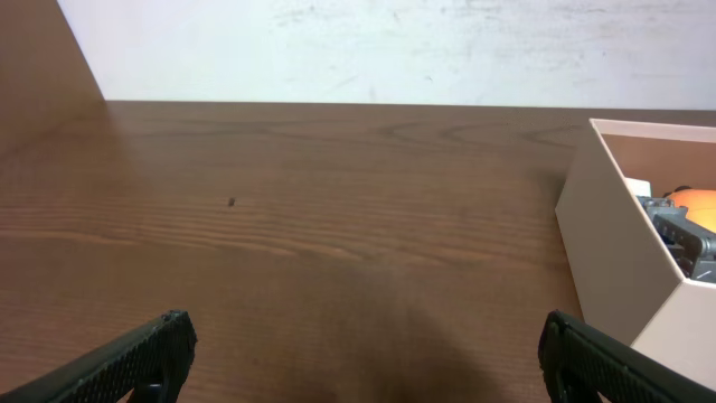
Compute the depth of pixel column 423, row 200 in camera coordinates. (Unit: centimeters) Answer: Maybe 39.3 cm.
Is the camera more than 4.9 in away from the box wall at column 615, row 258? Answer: yep
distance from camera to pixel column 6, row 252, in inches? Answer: 13.8 in or so.
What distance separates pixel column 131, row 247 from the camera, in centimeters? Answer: 34.9 cm, roughly.
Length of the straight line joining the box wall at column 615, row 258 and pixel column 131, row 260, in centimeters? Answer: It comes to 39.1 cm.
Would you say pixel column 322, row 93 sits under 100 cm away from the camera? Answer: yep
